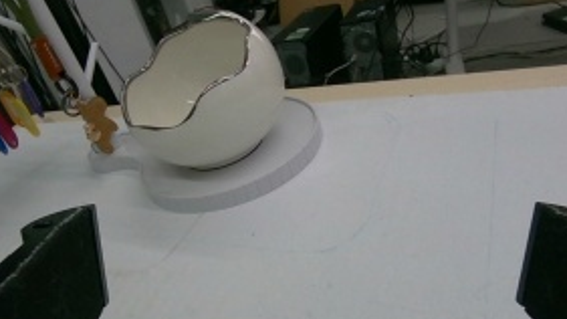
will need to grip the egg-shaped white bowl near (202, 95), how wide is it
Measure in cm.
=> 12.3
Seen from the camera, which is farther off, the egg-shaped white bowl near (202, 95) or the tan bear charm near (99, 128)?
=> tan bear charm
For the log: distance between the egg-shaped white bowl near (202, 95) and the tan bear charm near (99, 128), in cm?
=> 17.7
